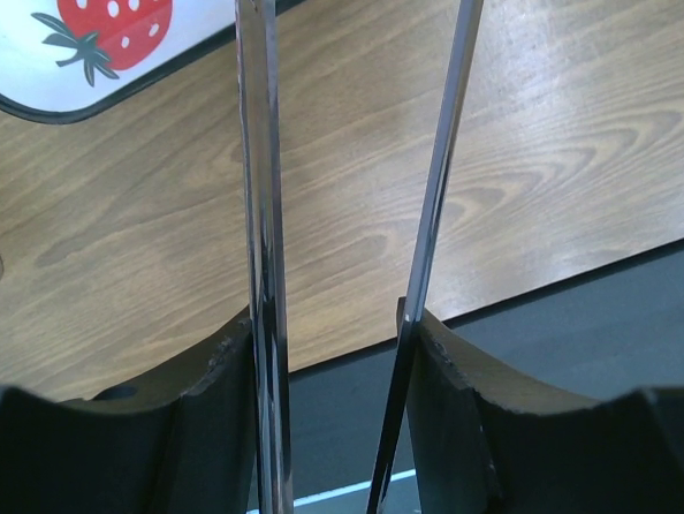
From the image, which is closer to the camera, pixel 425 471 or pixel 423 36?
pixel 425 471

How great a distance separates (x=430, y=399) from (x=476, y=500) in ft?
0.101

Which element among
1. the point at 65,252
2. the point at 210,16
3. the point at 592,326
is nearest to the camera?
the point at 210,16

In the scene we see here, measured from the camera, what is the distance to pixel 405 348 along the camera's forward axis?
0.135 metres

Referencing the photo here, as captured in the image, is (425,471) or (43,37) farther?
(43,37)

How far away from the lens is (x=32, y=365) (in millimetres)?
293

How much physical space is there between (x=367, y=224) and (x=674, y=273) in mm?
180

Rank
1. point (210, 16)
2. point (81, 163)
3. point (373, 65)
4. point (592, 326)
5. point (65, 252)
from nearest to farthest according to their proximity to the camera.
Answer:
1. point (210, 16)
2. point (373, 65)
3. point (81, 163)
4. point (65, 252)
5. point (592, 326)

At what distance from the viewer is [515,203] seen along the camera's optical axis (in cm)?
23.4

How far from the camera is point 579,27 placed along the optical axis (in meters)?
0.191

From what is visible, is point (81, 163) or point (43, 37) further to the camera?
point (81, 163)

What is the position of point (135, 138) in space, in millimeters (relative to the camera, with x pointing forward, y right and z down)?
(215, -100, -57)

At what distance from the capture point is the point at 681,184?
0.229 meters

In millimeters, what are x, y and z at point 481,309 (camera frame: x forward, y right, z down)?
(269, 83, 31)

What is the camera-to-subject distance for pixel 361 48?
0.195 metres

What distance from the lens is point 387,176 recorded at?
226 millimetres

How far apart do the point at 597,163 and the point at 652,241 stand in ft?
0.205

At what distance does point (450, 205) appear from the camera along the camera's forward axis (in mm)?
234

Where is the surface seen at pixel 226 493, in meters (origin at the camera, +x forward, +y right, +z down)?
(0.091, -0.024, 0.048)

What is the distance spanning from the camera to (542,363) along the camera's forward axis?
291mm

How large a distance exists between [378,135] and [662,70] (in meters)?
0.130

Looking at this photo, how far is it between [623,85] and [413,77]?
96 mm

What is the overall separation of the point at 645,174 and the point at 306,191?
6.75 inches
